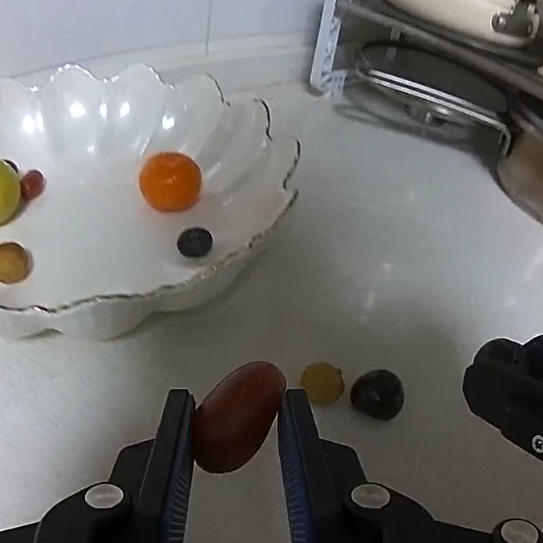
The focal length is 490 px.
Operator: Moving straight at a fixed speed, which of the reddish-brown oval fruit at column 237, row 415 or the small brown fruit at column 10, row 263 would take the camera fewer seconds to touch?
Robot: the reddish-brown oval fruit
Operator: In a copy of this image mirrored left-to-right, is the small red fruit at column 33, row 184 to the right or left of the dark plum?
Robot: right
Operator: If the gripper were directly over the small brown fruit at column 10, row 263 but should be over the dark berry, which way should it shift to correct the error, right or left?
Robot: right
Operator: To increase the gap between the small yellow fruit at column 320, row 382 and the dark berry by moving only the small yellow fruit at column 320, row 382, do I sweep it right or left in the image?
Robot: right
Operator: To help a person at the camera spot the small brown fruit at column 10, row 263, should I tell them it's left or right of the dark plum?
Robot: left
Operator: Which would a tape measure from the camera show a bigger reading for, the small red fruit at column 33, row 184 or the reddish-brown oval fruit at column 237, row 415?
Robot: the small red fruit
